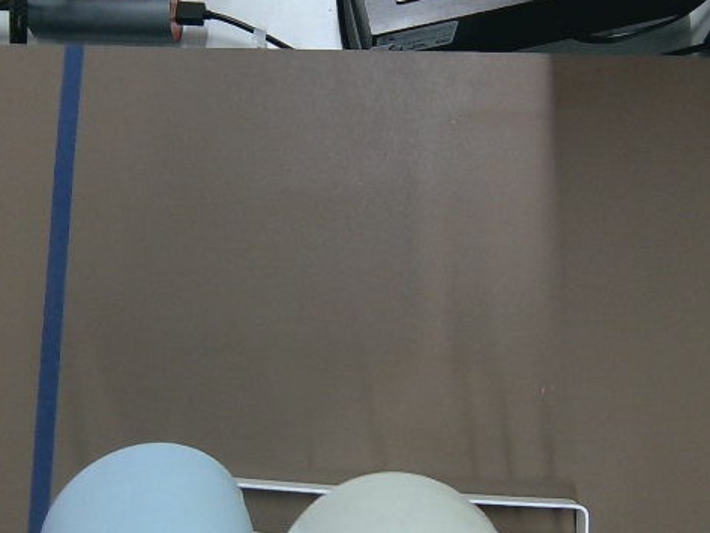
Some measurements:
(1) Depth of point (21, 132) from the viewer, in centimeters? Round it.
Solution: 37
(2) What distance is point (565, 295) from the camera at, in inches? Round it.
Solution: 14
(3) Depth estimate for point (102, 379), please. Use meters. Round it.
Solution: 0.35
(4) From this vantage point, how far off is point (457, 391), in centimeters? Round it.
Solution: 35
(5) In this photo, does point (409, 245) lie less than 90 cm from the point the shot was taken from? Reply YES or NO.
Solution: YES
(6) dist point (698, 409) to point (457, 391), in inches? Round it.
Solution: 5
